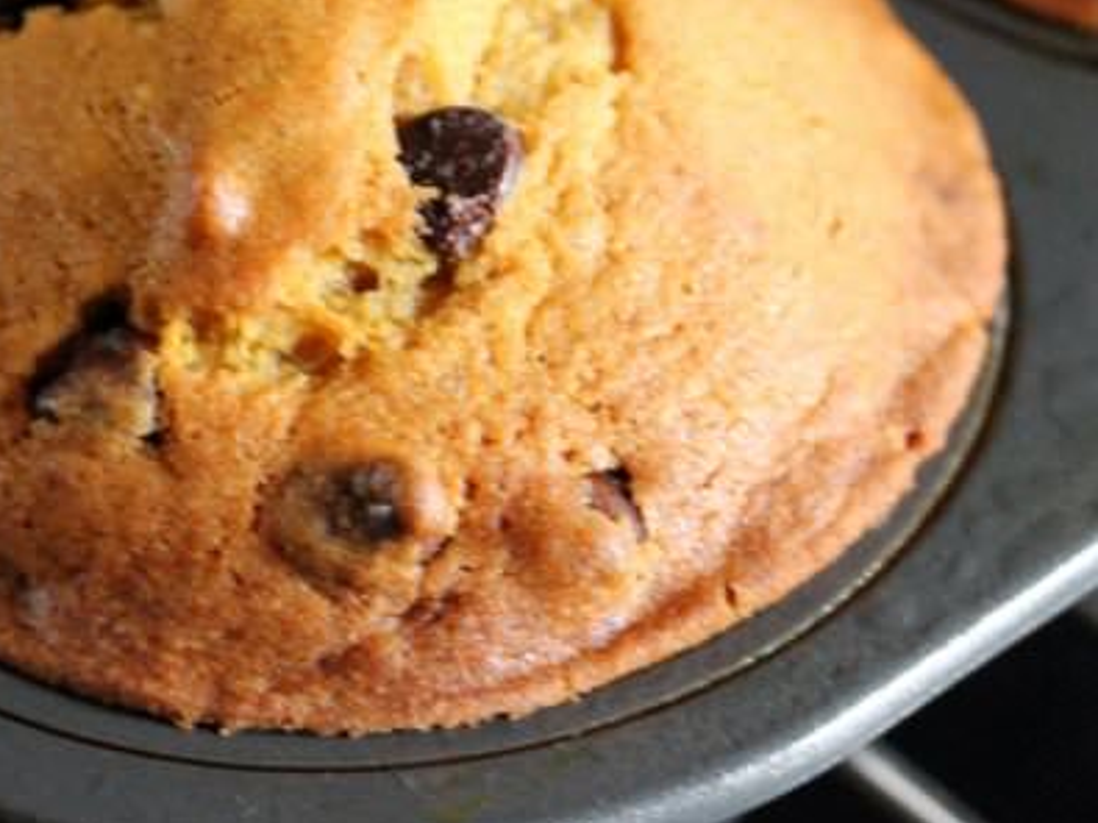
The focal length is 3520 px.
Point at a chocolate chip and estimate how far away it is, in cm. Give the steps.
Position in the image: (354, 518)
Edges: (262, 524), (446, 512)
Apparent span = sqrt((446 - 262)^2 + (524 - 512)^2) = 184 px
True span: about 1.0 cm
Depth = focal length * true span / apparent span = 3520 * 1.0 / 184 = 19.1 cm
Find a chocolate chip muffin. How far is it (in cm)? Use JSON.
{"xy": [368, 268], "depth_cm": 20.5}
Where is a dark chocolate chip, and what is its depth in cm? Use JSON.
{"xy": [460, 173], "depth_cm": 20.5}
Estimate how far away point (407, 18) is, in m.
0.208
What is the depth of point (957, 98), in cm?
23.2
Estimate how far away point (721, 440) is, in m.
0.206
